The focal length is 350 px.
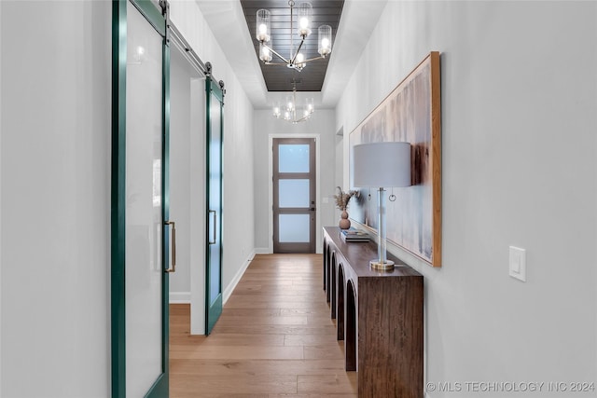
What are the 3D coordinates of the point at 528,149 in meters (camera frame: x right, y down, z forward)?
(0.78, -0.17, 1.18)

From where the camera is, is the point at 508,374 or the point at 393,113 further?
the point at 393,113

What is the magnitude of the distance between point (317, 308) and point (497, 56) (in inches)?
120

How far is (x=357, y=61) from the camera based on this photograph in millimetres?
4195

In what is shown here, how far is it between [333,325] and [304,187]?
4.01 meters

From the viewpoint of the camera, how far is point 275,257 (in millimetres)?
6609

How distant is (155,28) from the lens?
191 cm

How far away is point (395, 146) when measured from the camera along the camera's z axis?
2.03 metres

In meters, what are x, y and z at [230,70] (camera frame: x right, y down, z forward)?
(-0.87, -1.65, 4.44)

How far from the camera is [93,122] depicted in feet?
4.54

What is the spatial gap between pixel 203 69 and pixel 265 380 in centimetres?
256

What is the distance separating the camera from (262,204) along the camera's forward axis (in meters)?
6.95

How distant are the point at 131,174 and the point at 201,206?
1.53m

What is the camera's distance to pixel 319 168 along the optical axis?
6.96 metres

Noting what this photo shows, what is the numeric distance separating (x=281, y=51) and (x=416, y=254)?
370cm

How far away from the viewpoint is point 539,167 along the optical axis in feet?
3.70

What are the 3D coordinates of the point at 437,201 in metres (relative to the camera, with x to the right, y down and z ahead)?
(0.74, 0.01, 1.85)

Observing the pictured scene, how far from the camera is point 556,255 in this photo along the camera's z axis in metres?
1.06

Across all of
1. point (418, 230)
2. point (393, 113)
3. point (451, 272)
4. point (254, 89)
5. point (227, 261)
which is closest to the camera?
point (451, 272)

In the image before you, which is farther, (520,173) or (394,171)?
(394,171)

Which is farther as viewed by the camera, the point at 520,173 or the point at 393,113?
the point at 393,113

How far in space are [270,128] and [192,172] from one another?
3.97 metres

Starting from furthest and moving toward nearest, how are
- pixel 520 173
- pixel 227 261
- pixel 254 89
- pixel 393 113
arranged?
pixel 254 89, pixel 227 261, pixel 393 113, pixel 520 173
